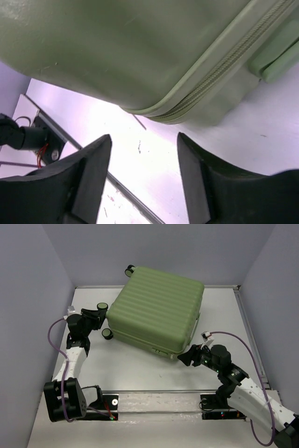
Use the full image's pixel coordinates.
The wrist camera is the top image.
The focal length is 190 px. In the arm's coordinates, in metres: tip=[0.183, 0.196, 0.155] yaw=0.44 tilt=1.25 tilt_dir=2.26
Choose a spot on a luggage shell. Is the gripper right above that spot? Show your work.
Luggage shell: at (117, 46)
Going straight down, the gripper lands at: (204, 149)
Error right in the image ≈ 0.039 m (measured parallel to the ground, though from here the point appears left of the landing spot)
Error up in the image ≈ 0.028 m
Image right, in the arm's axes = (cos(yaw), sin(yaw)) = (cos(0.44), sin(0.44)) = (0.905, 0.426)
Image up, in the arm's axes = (-sin(yaw), cos(yaw)) = (-0.426, 0.905)
Move = error right × image right + error up × image up = 0.039 × (0.905, 0.426) + 0.028 × (-0.426, 0.905) = (0.023, 0.042) m
Goal = tip + move = (0.183, 0.196) + (0.023, 0.042) = (0.206, 0.238) m
Distance to move = √(0.023² + 0.042²) = 0.048 m
Lined up (within 0.02 m)? 0.048 ≥ 0.02, so no
